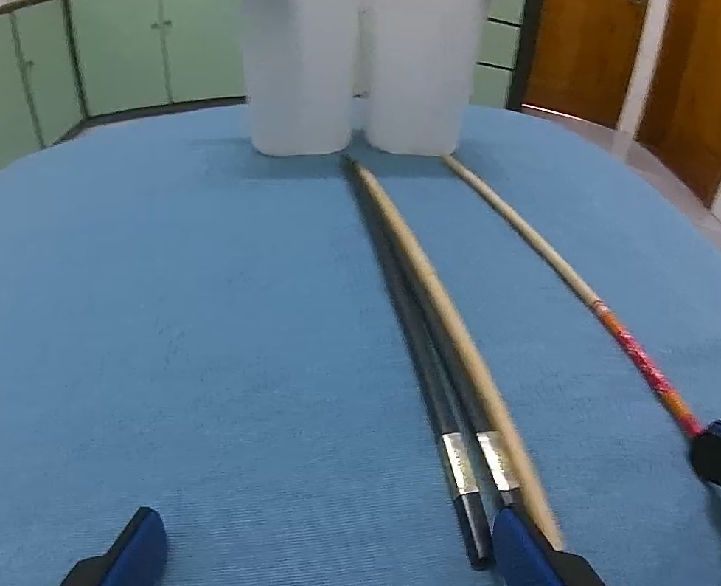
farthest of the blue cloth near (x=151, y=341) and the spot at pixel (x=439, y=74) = The spot at pixel (x=439, y=74)
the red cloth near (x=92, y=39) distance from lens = Not in this picture
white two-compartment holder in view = Yes
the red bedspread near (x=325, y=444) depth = Not found
